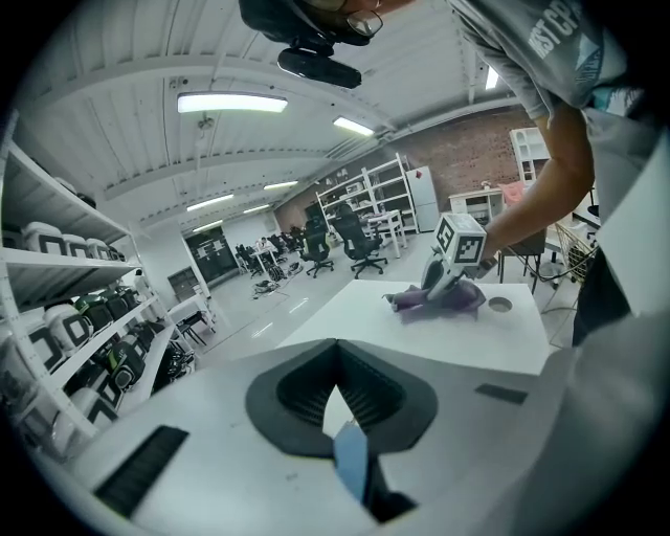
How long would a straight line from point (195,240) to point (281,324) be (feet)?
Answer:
17.2 ft
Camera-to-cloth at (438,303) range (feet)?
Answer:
1.1 ft
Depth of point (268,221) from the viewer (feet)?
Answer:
17.5 ft
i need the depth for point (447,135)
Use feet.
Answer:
8.8 ft
